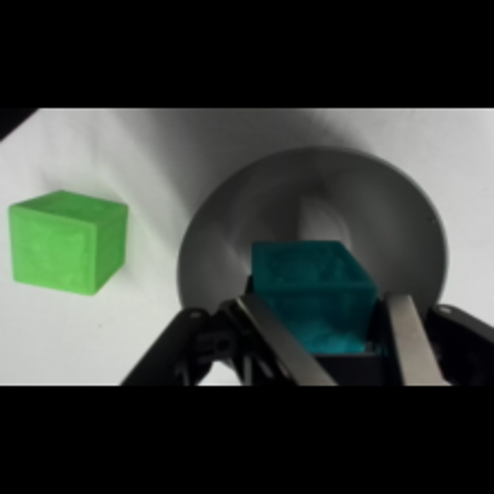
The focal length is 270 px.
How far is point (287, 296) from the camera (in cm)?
11.6
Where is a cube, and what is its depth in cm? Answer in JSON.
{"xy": [65, 241], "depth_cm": 17.7}
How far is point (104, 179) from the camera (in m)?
0.212
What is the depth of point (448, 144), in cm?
19.8
